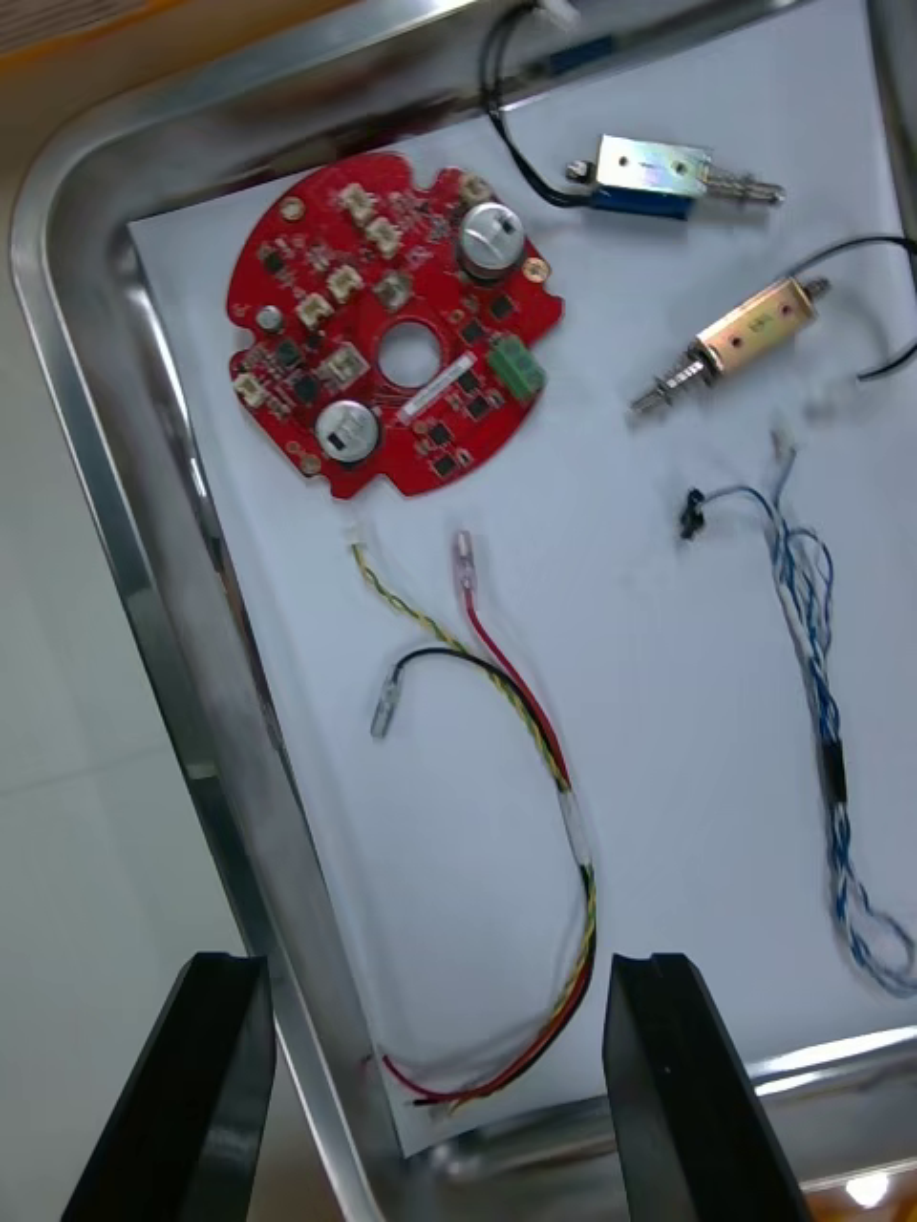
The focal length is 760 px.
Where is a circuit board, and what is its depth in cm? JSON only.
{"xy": [319, 287], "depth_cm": 20.6}
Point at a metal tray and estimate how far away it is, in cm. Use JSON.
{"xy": [113, 379], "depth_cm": 20.4}
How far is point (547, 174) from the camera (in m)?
0.21
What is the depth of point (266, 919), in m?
0.20
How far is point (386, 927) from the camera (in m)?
0.23
